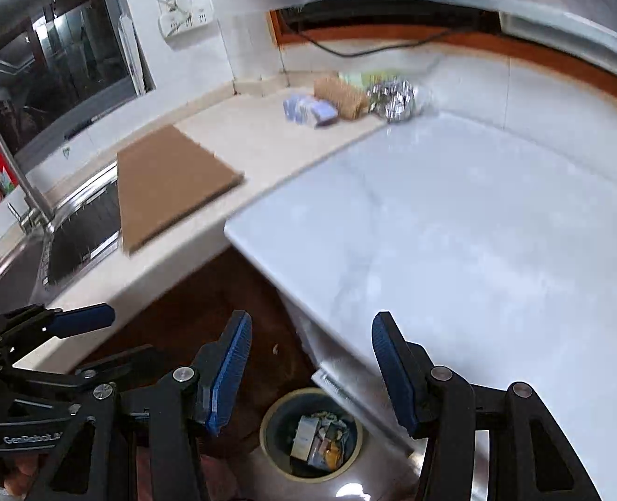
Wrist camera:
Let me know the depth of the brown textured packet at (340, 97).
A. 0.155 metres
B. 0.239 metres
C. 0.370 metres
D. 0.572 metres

C

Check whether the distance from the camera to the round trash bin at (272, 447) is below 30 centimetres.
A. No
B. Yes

A

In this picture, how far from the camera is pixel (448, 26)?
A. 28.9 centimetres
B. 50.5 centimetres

A

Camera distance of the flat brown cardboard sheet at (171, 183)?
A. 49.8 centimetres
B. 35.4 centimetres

B

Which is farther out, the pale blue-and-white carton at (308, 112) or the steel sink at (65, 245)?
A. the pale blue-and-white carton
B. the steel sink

B

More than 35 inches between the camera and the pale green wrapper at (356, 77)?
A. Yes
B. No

B

